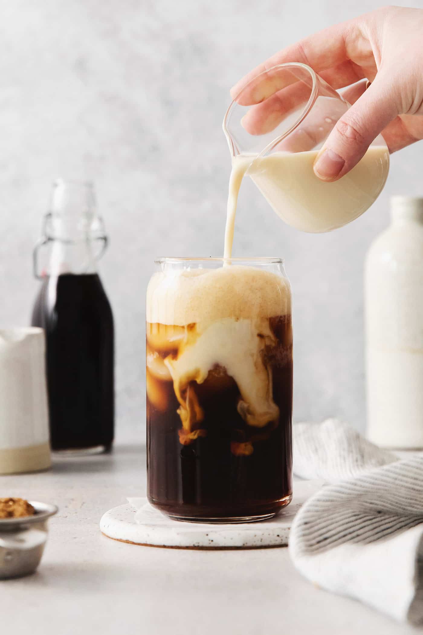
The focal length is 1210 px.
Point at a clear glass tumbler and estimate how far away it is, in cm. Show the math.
Pixel: (219, 389)
Endpoints: (219, 258), (221, 521)
Size in the image = √((221 - 219)² + (521 - 258)²) = 263 px
Physical size ≈ 13.1 cm
Depth = focal length × physical size / size in the image = 1210 × 13.1 / 263 = 60.3 cm
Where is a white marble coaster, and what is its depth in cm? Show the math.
Pixel: (200, 532)
Endpoints: (101, 531), (292, 521)
Size in the image = √((292 - 101)² + (531 - 521)²) = 191 px
Physical size ≈ 9.4 cm
Depth = focal length × physical size / size in the image = 1210 × 9.4 / 191 = 59.5 cm
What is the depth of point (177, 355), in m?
0.61
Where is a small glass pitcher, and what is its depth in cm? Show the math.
Pixel: (294, 145)
Endpoints: (250, 82), (351, 219)
Size in the image = √((351 - 250)² + (219 - 82)²) = 170 px
Physical size ≈ 8.9 cm
Depth = focal length × physical size / size in the image = 1210 × 8.9 / 170 = 63.3 cm
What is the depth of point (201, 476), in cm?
59.9
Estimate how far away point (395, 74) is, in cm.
64.7
